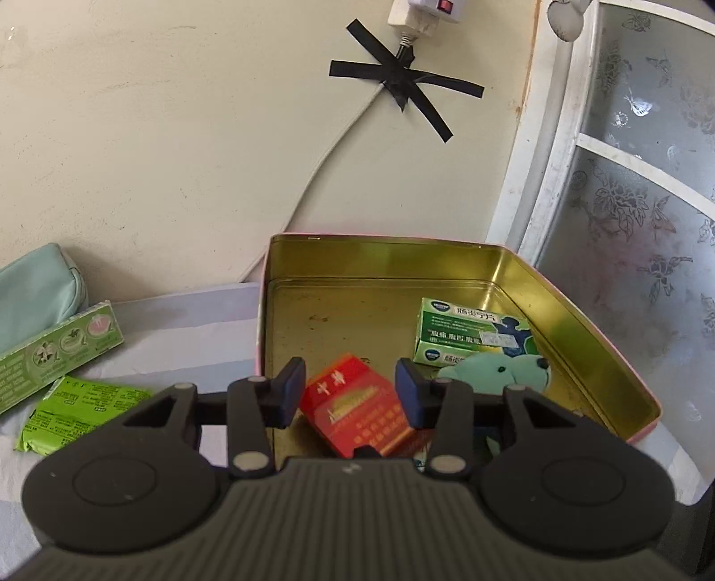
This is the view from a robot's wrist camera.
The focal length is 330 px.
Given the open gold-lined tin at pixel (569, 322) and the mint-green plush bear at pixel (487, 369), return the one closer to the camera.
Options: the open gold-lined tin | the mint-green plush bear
the mint-green plush bear
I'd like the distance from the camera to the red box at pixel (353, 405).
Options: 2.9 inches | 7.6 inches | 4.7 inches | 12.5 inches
7.6 inches
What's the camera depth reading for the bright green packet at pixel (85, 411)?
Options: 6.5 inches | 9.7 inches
6.5 inches
